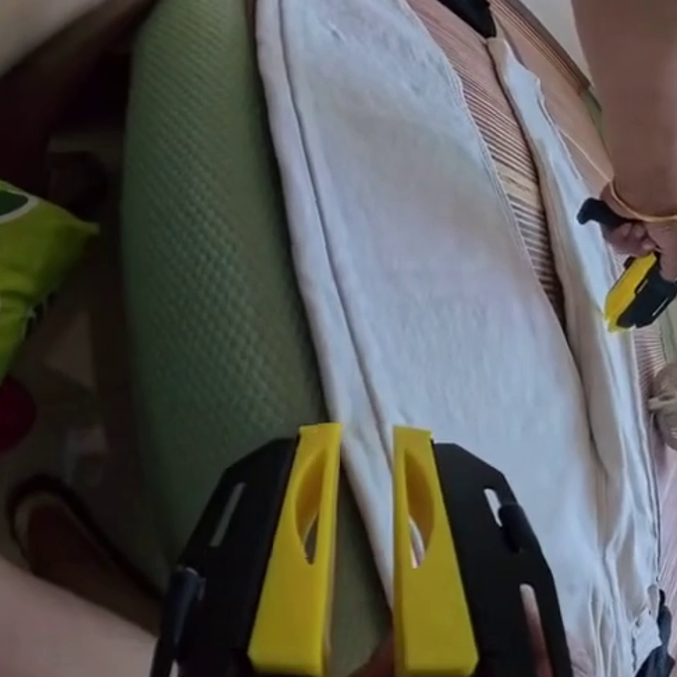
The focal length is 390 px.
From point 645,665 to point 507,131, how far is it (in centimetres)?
106.1

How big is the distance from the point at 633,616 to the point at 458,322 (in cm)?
61.9

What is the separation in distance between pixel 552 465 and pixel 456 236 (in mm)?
267

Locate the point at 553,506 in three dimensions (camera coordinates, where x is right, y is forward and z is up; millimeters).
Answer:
(236, 359, -172)

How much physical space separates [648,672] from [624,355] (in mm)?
678

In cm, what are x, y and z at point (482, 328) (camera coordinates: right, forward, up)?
(13.8, 36.6, 1.4)

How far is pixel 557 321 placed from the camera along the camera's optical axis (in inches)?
18.73

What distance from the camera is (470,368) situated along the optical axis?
338 mm

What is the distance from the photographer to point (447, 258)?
36.5cm

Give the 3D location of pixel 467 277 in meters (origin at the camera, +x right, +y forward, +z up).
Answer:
(0.124, 0.375, 0.062)

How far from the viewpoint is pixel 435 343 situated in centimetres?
32.1

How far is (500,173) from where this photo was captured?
1.693 feet

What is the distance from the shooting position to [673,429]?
2.990 feet

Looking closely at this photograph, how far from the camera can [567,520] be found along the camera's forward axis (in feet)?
1.208

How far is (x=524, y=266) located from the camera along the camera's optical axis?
0.455 m

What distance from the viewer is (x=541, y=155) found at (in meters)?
0.634
